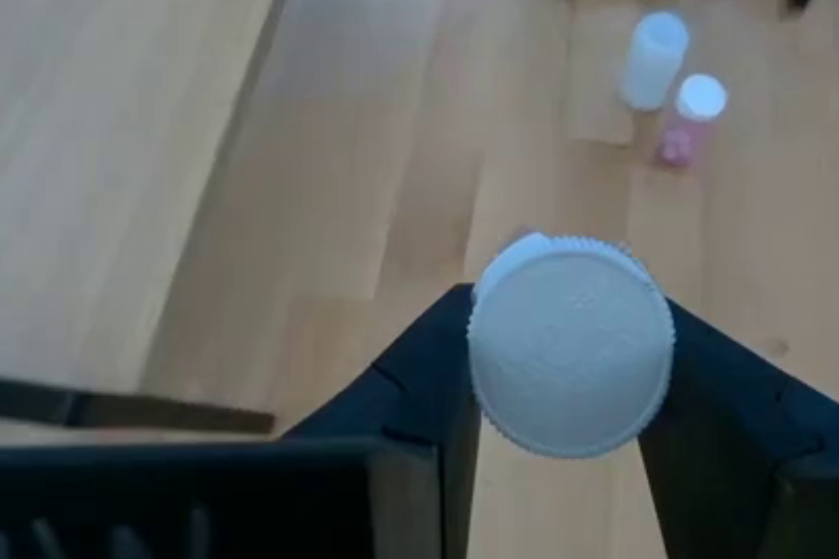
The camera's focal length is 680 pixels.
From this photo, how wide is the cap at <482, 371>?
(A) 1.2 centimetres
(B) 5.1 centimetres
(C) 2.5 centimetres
(C) 2.5 centimetres
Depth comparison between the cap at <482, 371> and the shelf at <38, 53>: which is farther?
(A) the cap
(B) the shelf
(B) the shelf
